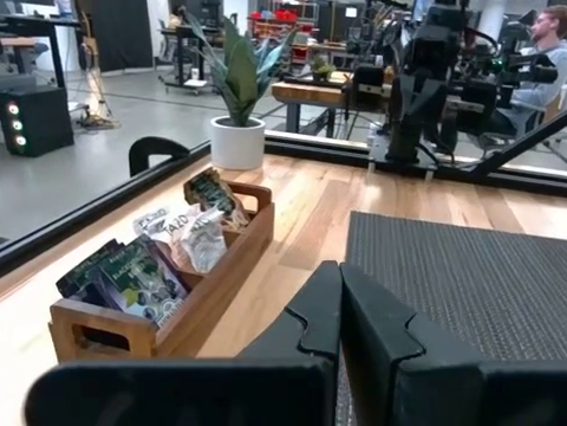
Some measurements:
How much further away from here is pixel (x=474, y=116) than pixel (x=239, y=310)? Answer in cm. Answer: 16.1 cm.
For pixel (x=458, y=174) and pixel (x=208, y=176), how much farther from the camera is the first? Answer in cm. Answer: 23.4 cm.
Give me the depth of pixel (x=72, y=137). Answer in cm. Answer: 342.6 cm.
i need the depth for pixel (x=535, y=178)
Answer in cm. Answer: 65.6 cm.
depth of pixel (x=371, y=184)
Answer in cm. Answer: 64.3 cm.
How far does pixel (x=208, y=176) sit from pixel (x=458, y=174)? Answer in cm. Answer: 46.4 cm.
